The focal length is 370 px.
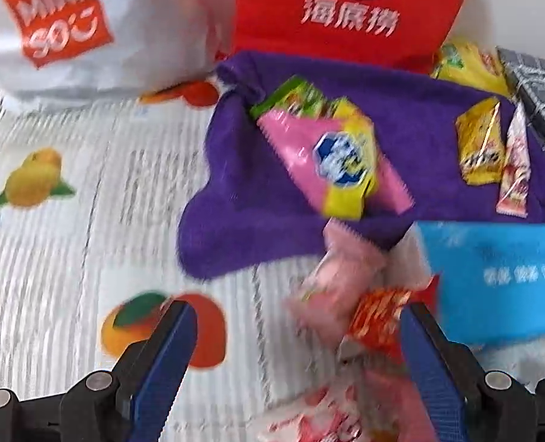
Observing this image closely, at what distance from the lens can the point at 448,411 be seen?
0.231 ft

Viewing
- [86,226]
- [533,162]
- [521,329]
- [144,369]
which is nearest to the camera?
[144,369]

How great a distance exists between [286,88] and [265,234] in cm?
12.4

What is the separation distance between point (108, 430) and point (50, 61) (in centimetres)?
32.4

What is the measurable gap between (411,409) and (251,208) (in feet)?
0.51

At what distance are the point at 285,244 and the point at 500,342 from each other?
15.3 cm

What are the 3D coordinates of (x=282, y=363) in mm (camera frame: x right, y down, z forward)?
(5, 89, 220)

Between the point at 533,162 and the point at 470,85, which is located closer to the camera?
the point at 533,162

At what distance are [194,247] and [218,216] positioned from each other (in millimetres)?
26

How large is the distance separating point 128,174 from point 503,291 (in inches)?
11.41

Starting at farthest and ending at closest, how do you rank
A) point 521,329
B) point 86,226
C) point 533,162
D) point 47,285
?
point 533,162 → point 86,226 → point 47,285 → point 521,329

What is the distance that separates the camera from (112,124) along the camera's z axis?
0.32m

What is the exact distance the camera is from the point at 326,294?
21.7 centimetres

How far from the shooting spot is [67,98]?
1.026 feet

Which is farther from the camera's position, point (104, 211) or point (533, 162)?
point (533, 162)

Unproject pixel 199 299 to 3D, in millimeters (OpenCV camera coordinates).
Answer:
(-48, 52, 237)

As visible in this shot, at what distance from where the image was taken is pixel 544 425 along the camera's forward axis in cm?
5.8

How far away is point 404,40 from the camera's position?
33.6 cm

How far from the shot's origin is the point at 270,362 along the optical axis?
0.720ft

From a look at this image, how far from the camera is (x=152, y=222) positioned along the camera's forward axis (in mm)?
266

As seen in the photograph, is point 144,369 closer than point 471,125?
Yes

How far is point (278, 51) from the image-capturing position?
1.149 feet

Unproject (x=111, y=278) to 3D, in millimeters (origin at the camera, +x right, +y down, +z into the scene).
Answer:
(-111, 40, 236)
